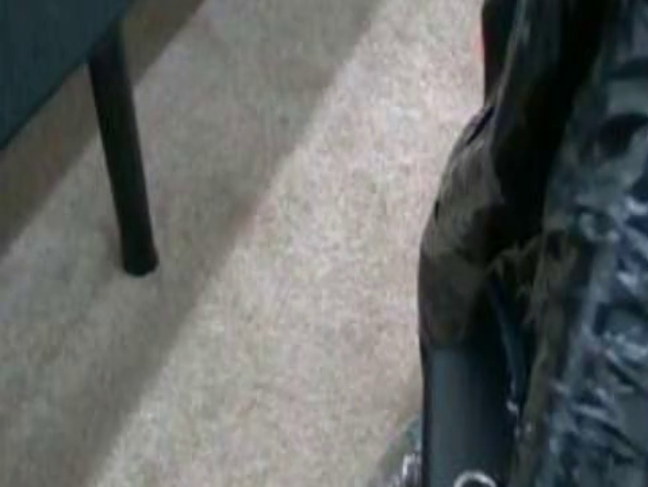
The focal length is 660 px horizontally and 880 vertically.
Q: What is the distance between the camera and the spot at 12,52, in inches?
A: Depth: 13.6 inches.
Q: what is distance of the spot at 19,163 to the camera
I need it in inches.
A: 24.5 inches.
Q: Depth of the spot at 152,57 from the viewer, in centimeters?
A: The spot at 152,57 sits about 71.6 centimeters away.
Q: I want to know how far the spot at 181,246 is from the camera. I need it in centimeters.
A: The depth is 58.7 centimeters.
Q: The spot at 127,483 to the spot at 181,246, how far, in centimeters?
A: I get 16.8 centimeters.
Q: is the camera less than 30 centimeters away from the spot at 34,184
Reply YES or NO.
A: NO
